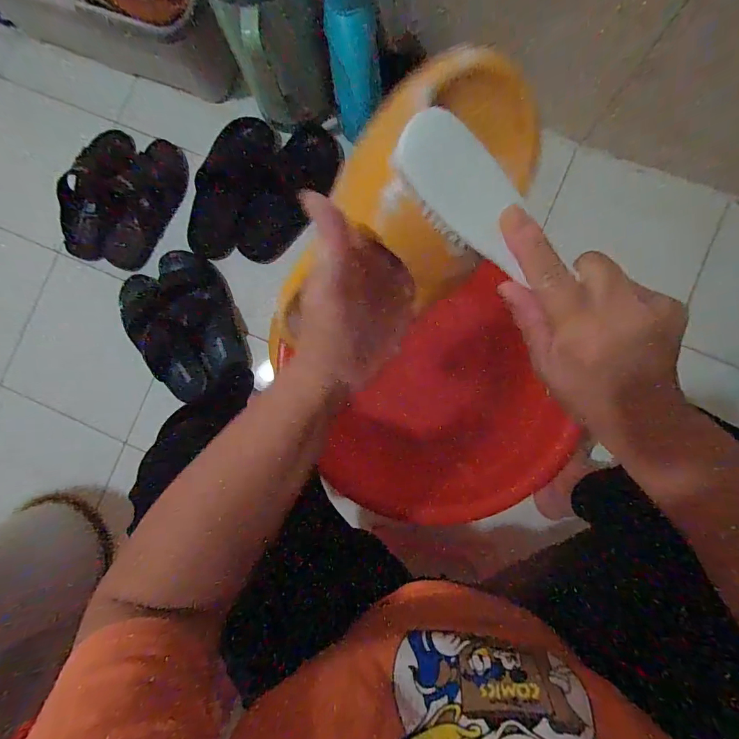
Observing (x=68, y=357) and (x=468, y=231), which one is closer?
(x=468, y=231)

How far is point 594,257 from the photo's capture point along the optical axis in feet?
0.73

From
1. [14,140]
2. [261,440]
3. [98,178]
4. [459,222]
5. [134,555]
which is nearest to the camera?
[459,222]

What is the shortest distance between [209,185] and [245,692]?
82.2 cm

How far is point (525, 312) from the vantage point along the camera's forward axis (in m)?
0.23

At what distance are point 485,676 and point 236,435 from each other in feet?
0.81

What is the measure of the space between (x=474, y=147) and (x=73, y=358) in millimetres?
941

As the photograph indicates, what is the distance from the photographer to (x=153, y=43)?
0.76m

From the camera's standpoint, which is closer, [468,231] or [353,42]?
[468,231]

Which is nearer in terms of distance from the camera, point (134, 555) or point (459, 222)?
point (459, 222)

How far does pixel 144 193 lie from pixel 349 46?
1.653 ft

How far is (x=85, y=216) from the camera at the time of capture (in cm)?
79.7

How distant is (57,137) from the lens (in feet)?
3.31

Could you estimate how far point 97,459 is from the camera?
0.78 meters

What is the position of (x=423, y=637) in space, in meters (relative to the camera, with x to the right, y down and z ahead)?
(0.042, 0.208, 0.304)

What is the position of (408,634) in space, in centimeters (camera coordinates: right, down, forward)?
(3.1, 20.7, 30.5)

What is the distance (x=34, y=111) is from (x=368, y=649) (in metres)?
1.33

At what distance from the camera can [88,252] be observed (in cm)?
80.4

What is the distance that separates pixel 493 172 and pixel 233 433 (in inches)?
9.34

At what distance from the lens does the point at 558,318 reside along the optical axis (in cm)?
21.8

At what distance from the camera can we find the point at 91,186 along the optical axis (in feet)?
2.61

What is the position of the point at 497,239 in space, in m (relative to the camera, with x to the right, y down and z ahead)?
(0.070, -0.071, 0.212)

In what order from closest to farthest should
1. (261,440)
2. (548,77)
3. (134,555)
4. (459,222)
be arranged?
(459,222) < (134,555) < (261,440) < (548,77)
